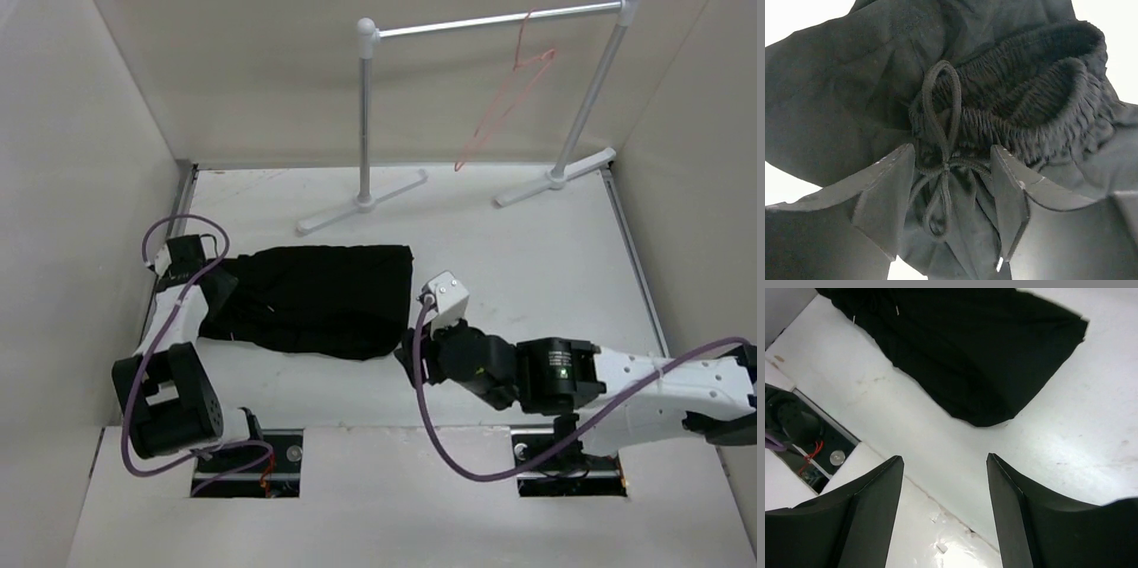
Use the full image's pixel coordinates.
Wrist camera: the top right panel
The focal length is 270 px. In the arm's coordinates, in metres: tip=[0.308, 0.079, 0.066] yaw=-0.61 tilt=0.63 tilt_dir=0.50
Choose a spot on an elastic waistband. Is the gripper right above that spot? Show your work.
Elastic waistband: pixel (1045, 97)
Spot straight below the gripper: (952, 145)
Offset right in the picture ~ 0.058 m
Offset up in the picture ~ 0.026 m
Picture right, in the arm's axes = (cos(yaw), sin(yaw)) = (cos(-0.61), sin(-0.61)) = (0.820, -0.573)
Picture up, in the arm's axes = (-sin(yaw), cos(yaw)) = (0.573, 0.820)
Move = offset right * picture right + offset up * picture up = 0.058 * (0.820, -0.573) + 0.026 * (0.573, 0.820) = (0.062, -0.012) m
New position = tip + move = (0.308, 0.079) + (0.062, -0.012) = (0.370, 0.067) m
Distance to move = sqrt(0.062**2 + (-0.012)**2) = 0.063 m
Lined up (within 0.02 m)? 0.063 >= 0.02, so no
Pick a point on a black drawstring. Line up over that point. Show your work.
Black drawstring: pixel (956, 99)
Spot straight below the gripper: (952, 145)
Offset right in the picture ~ 0.005 m
Offset up in the picture ~ 0.026 m
Picture right, in the arm's axes = (cos(yaw), sin(yaw)) = (cos(-0.61), sin(-0.61)) = (0.820, -0.573)
Picture up, in the arm's axes = (-sin(yaw), cos(yaw)) = (0.573, 0.820)
Move = offset right * picture right + offset up * picture up = 0.005 * (0.820, -0.573) + 0.026 * (0.573, 0.820) = (0.019, 0.018) m
New position = tip + move = (0.308, 0.079) + (0.019, 0.018) = (0.327, 0.097) m
Distance to move = sqrt(0.019**2 + 0.018**2) = 0.026 m
Lined up already (within 0.02 m)? 0.026 >= 0.02, so no
